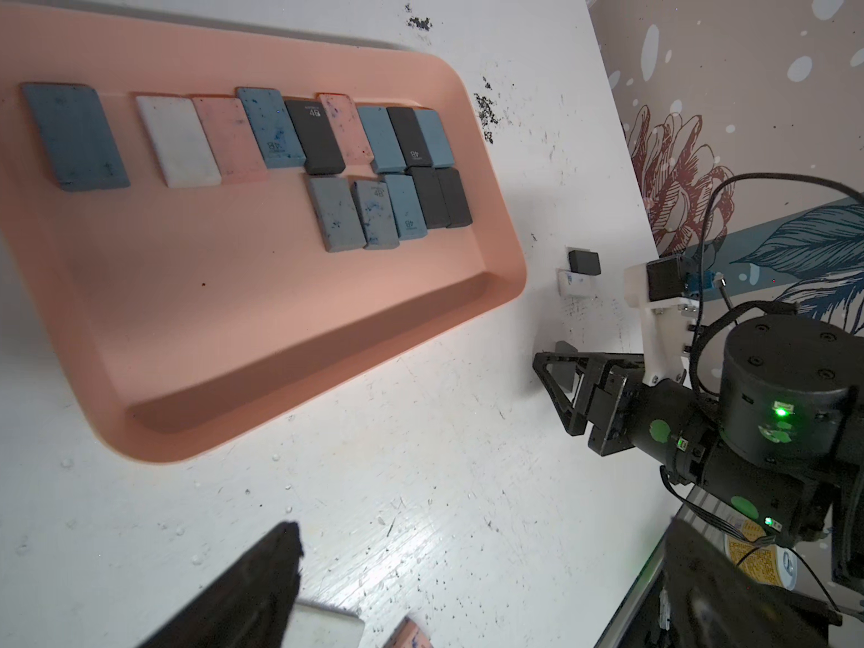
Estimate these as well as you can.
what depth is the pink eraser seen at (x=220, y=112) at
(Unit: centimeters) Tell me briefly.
Along the camera's viewing axis, the pink eraser seen at (x=220, y=112) is 21.6cm out.

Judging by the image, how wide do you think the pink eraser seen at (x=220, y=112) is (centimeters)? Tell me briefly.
The width of the pink eraser seen at (x=220, y=112) is 2.5cm.

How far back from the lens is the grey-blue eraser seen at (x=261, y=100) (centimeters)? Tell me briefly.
The grey-blue eraser seen at (x=261, y=100) appears at a camera distance of 23.1cm.

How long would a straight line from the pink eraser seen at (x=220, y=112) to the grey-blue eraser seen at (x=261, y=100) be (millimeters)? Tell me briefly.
From the pink eraser seen at (x=220, y=112) to the grey-blue eraser seen at (x=261, y=100) it is 26mm.

